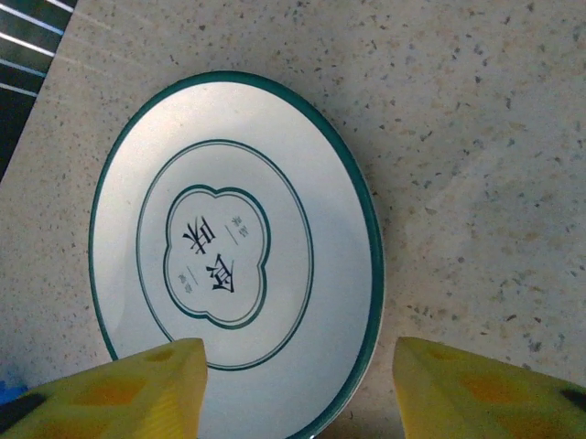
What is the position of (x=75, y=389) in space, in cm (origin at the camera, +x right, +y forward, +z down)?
(-4.0, 6.5, 3.1)

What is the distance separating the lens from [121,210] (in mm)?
215

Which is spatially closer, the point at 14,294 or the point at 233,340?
the point at 233,340

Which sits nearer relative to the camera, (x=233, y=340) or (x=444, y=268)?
(x=444, y=268)

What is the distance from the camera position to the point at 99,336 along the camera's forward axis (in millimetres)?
246

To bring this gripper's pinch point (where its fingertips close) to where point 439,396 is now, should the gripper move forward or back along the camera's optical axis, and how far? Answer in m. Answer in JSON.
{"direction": "back", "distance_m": 0.028}

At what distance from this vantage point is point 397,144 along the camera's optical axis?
0.474 feet

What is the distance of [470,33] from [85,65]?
24.7 centimetres

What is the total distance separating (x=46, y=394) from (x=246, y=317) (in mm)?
120

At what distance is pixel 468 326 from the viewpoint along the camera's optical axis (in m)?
0.13

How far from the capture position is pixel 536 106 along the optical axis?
121 mm

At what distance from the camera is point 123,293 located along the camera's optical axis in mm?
219

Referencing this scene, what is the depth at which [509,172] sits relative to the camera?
125mm

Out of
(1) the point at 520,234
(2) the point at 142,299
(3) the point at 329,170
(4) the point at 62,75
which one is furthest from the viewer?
(4) the point at 62,75

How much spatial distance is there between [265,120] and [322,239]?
6.1cm

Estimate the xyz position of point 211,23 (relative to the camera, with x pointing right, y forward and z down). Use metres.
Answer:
(-0.045, 0.192, -0.108)

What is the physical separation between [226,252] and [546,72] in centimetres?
15.3

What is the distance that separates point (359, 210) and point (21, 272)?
0.999ft

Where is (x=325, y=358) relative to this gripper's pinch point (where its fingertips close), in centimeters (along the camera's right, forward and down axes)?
(1.2, 6.4, 2.5)

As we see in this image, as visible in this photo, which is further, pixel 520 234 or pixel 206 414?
pixel 206 414

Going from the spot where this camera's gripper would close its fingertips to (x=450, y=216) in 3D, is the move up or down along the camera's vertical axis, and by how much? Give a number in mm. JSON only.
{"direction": "up", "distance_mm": 37}

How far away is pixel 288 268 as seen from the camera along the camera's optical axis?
17.0 centimetres

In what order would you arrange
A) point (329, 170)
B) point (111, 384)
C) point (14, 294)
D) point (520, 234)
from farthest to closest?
point (14, 294) > point (329, 170) > point (520, 234) > point (111, 384)

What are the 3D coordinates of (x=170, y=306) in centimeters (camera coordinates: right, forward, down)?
(-7.2, 20.8, 4.9)

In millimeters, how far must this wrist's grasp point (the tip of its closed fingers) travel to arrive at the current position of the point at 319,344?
71

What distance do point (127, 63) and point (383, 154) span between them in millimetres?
180

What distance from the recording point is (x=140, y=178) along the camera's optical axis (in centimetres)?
21.0
